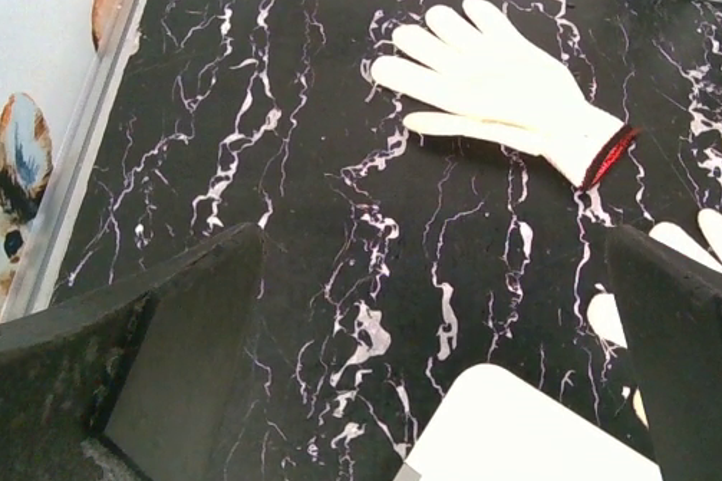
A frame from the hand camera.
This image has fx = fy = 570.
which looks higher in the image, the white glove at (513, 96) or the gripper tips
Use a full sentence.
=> In the image, the white glove at (513, 96) appears higher than the gripper tips.
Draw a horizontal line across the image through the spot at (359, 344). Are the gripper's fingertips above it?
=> Yes.
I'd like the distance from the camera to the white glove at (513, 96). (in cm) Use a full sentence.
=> The camera depth at the white glove at (513, 96) is 45.1 cm.
